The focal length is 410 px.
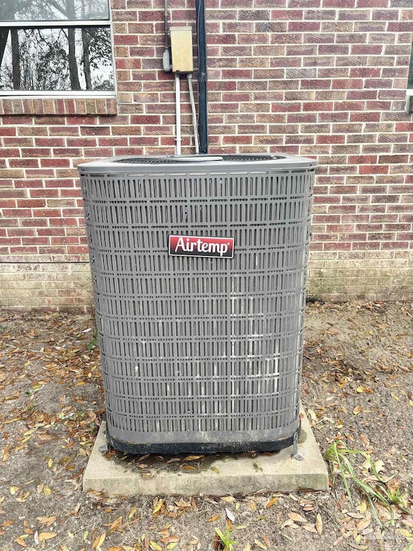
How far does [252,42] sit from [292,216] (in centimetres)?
262

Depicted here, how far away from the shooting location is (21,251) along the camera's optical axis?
4.04m

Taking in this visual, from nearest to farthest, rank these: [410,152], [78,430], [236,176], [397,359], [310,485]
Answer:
[236,176] < [310,485] < [78,430] < [397,359] < [410,152]

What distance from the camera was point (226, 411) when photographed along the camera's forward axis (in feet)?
6.46

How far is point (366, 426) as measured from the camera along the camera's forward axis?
2539mm

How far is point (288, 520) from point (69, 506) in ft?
3.40

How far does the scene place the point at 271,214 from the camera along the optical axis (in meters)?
1.73

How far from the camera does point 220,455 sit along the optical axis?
2.12 meters

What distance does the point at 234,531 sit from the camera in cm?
183

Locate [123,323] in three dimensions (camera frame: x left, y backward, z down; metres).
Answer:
(0.38, -1.87, 0.22)

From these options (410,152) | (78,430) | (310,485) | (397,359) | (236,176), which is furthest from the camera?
(410,152)

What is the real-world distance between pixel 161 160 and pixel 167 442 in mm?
1450

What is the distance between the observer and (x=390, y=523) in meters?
1.88

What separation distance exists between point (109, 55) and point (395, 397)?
3.73 meters

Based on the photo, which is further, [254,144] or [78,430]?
[254,144]

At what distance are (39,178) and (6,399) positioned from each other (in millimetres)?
2054

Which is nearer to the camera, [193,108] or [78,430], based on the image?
[78,430]

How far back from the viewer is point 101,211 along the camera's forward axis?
68.5 inches

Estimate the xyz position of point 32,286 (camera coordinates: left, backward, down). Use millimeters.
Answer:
(1738, -4102, 110)

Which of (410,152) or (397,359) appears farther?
(410,152)

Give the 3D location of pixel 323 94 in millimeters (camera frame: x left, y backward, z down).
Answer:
(-1082, -3789, -1669)

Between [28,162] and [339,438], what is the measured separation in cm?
347

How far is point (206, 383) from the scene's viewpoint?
1935 millimetres
